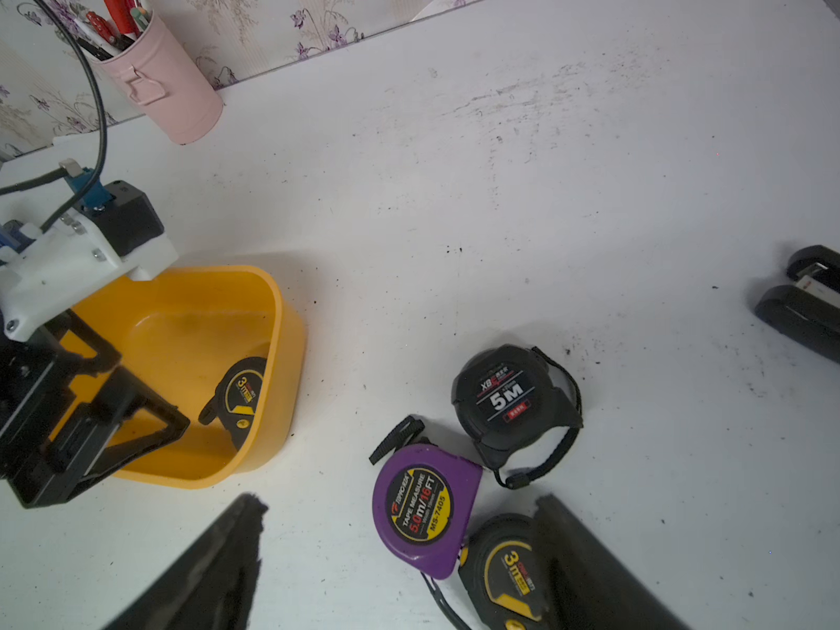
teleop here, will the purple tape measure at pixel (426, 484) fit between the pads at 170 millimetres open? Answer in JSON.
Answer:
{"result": true}
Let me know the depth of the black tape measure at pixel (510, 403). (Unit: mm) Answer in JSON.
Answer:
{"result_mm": 234}
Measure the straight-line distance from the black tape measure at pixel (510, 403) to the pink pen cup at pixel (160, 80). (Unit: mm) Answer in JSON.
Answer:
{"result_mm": 509}
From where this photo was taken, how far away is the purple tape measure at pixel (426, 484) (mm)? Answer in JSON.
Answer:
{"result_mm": 238}
